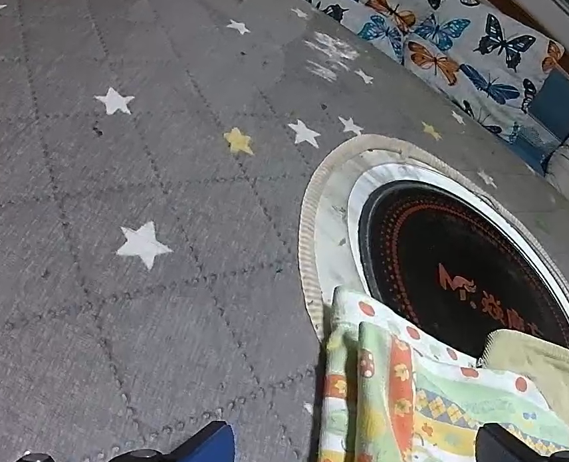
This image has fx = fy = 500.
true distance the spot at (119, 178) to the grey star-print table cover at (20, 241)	2.3 inches
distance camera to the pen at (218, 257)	Can't see any pen
